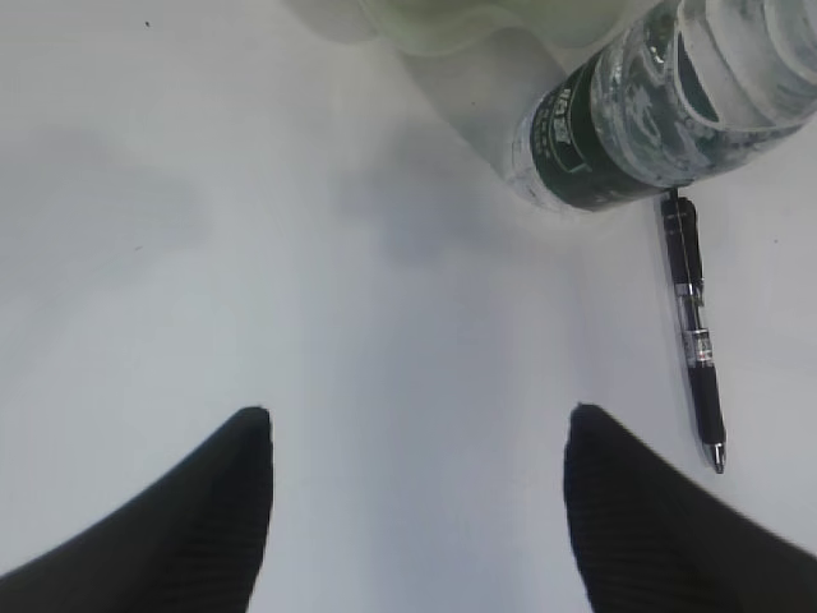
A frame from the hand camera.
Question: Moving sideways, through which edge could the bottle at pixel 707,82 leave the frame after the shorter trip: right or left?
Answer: Right.

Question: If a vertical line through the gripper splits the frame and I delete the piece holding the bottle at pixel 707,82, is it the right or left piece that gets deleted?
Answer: Right.

